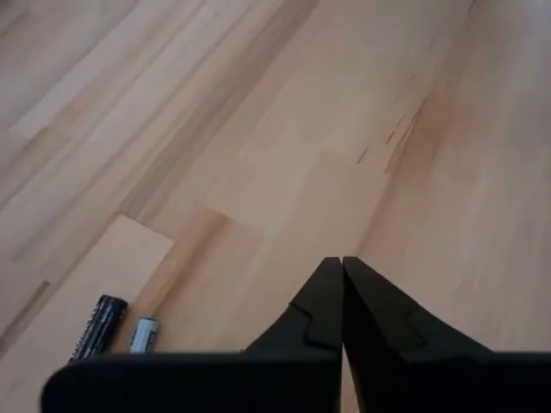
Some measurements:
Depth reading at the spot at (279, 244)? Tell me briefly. 8.0 inches from the camera.
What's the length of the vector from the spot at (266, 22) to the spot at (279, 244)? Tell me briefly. Around 7.5 inches, point to point.
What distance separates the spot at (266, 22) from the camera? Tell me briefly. 11.6 inches.
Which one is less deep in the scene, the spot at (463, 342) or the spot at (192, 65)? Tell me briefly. It's the spot at (463, 342).
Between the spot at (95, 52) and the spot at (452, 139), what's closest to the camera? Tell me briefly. Pretty sure it's the spot at (452, 139).
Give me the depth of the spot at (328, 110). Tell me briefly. Close to 9.6 inches.
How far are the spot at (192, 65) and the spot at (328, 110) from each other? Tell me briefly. Somewhere around 4.4 inches.
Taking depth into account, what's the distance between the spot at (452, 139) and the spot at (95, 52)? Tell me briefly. About 10.8 inches, straight-line.
